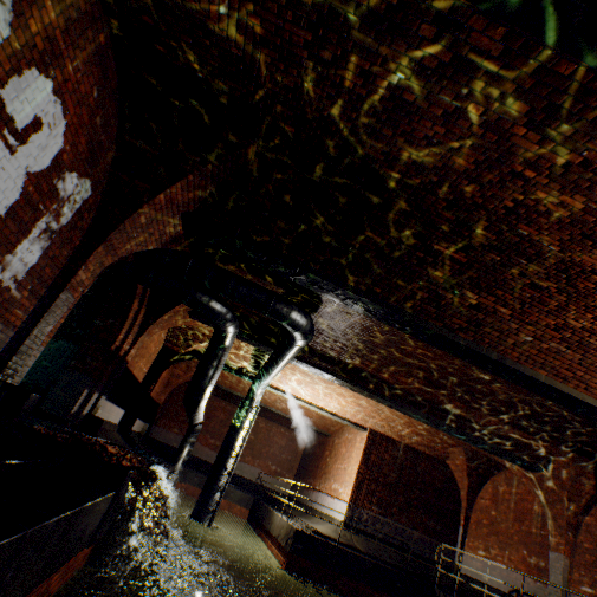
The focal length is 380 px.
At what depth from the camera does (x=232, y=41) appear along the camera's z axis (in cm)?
407

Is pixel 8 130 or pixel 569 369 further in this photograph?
pixel 569 369

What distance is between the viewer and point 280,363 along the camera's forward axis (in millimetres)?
11359

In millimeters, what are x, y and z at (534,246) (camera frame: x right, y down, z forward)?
(3133, -680, 5139)

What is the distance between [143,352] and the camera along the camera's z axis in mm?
12622

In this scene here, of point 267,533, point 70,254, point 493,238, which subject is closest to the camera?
point 493,238

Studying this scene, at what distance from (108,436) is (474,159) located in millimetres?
11618

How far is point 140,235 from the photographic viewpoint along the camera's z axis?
6.67 m

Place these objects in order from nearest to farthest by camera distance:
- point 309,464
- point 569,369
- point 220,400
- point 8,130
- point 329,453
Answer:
point 8,130, point 569,369, point 329,453, point 309,464, point 220,400

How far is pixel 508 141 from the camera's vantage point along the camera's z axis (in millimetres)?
3962

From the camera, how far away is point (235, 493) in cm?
2070

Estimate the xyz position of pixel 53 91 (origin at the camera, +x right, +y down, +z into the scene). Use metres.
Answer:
(-2.72, -2.28, 4.18)

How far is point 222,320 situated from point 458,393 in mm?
6563

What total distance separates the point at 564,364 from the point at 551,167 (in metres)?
4.34

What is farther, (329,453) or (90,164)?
(329,453)

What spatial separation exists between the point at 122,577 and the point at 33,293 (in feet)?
47.3

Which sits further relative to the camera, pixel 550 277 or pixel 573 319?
pixel 573 319

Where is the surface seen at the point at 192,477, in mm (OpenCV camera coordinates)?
(-5909, 9905, 20491)

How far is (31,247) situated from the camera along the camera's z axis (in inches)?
193

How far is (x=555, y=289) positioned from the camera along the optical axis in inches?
223

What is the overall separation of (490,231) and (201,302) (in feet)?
20.0

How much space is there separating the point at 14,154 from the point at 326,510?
55.9ft

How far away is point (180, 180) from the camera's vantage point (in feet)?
19.4
